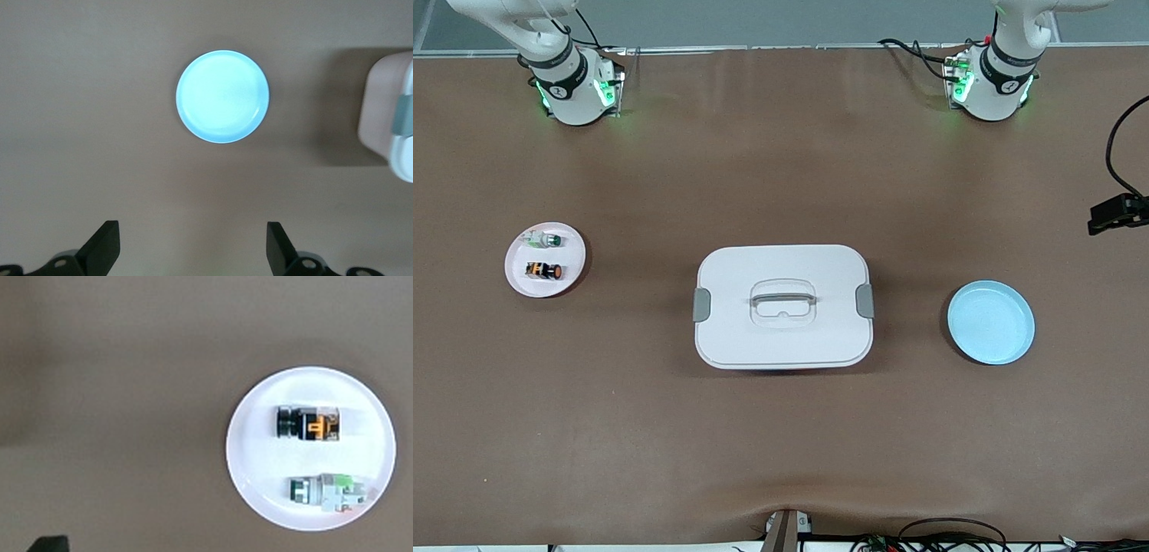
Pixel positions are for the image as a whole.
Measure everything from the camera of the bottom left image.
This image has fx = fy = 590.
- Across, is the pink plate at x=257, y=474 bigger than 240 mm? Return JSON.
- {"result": false}
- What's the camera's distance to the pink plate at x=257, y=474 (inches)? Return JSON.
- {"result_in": 26.0}
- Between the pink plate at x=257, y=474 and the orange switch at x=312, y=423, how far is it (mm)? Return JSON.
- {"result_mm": 91}
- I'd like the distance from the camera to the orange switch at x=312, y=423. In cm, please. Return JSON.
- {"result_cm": 62.8}
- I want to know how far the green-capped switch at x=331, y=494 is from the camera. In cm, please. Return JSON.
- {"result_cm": 64.7}
